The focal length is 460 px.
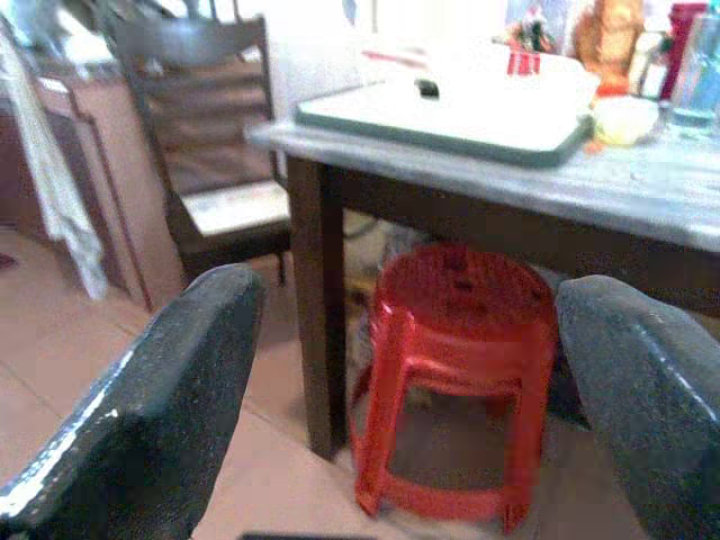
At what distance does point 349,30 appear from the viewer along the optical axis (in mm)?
1263

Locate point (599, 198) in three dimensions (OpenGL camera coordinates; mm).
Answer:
(217, 59, -419)

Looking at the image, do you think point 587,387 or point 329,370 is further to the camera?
point 329,370

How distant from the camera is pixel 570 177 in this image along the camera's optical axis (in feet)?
1.542

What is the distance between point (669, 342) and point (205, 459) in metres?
0.073

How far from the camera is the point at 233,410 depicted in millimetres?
83

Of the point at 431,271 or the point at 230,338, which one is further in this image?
the point at 431,271

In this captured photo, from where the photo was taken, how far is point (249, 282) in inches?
3.61

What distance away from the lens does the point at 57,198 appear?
4.251 ft

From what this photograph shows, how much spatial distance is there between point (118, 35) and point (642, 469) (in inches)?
51.12

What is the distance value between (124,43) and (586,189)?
110.1 centimetres

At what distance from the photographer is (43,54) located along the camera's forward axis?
1123 millimetres

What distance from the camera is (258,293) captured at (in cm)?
9.7

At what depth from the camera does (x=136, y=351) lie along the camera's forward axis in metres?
0.065

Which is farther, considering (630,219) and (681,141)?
(681,141)

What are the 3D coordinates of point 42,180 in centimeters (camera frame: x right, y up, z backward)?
(-88.8, 22.9, -127.3)

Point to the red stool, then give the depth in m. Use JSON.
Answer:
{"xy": [457, 371], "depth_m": 0.669}

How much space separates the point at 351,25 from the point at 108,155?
0.732m
